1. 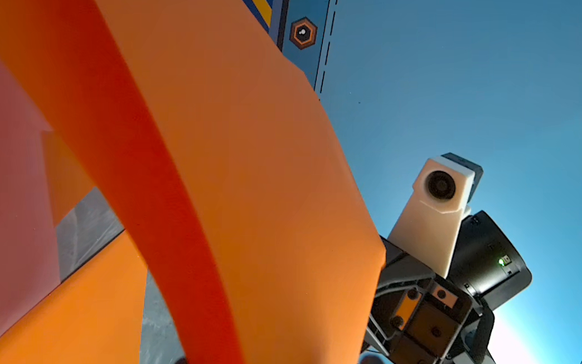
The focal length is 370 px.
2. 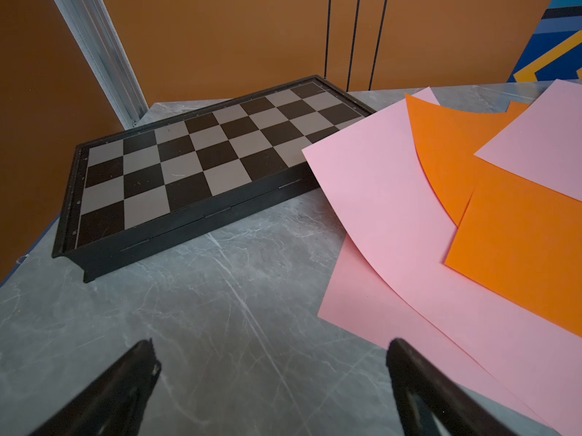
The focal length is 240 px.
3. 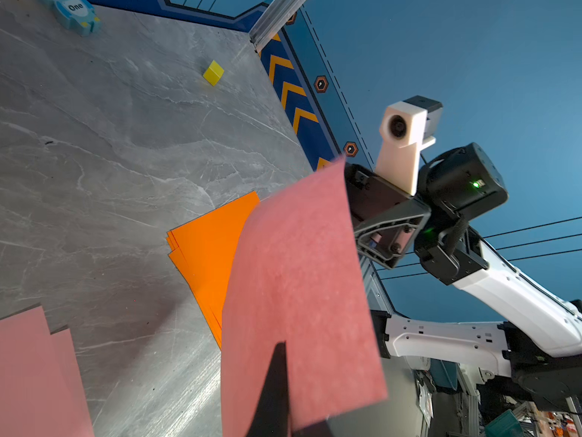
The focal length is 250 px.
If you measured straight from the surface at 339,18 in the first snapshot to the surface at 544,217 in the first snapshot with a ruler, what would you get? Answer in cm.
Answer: approx 48.2 cm
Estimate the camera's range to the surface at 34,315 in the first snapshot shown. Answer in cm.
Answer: Depth: 20.5 cm.
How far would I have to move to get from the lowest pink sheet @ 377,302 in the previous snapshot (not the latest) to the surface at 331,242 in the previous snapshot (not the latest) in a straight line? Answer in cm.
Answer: Roughly 5.6 cm in a straight line.
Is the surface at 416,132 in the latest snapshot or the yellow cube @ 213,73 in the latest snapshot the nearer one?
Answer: The surface at 416,132 in the latest snapshot, I think.
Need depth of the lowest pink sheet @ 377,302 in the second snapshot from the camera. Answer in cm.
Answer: Looks like 17.7 cm.
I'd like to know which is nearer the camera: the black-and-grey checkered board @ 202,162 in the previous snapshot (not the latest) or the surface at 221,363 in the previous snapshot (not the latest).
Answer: The surface at 221,363 in the previous snapshot (not the latest).
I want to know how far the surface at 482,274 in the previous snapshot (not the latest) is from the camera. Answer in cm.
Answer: The camera is 18.9 cm from the surface at 482,274 in the previous snapshot (not the latest).
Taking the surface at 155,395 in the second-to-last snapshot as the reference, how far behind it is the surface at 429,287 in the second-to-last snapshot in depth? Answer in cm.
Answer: The surface at 429,287 in the second-to-last snapshot is farther by 4.0 cm.
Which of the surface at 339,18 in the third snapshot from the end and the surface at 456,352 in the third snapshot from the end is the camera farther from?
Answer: It's the surface at 339,18 in the third snapshot from the end.
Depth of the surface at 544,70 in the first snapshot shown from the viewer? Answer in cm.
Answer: Estimated at 59.7 cm.
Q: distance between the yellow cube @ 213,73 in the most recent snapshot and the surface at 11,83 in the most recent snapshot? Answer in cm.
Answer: I'd say 31.9 cm.
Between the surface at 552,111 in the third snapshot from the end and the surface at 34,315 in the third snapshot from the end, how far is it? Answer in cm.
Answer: approx 72.0 cm
